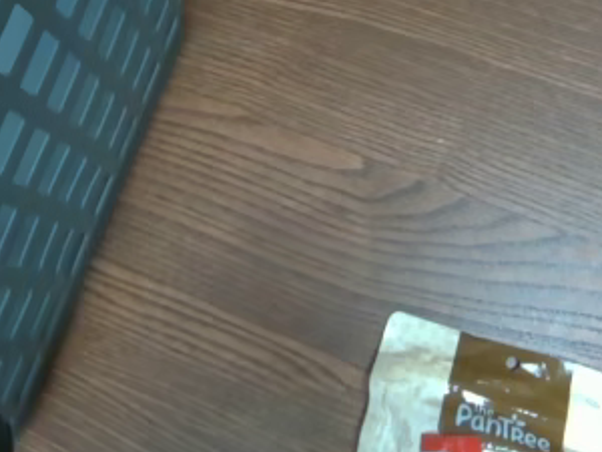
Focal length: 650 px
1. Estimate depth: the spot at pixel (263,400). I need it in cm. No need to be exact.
It's roughly 40 cm from the lens.
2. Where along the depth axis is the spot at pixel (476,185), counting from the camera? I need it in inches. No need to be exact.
About 16 in from the camera.
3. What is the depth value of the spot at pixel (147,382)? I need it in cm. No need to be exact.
About 41 cm.
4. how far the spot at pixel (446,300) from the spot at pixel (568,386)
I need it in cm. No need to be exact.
approx 9 cm
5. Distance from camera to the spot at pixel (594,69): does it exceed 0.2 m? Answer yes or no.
yes
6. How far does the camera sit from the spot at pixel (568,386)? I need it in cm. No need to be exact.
It's roughly 37 cm from the lens.
